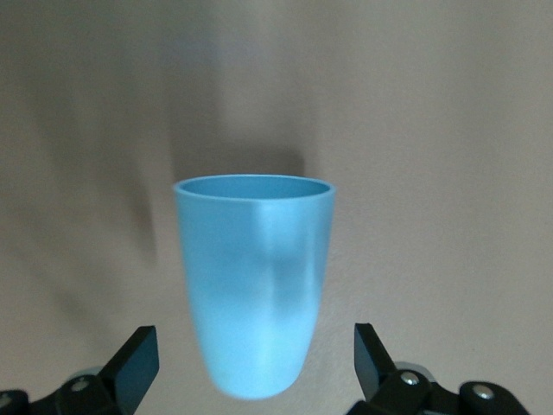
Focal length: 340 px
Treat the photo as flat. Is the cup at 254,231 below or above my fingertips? above
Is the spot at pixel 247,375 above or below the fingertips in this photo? below
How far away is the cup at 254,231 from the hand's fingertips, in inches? 2.3
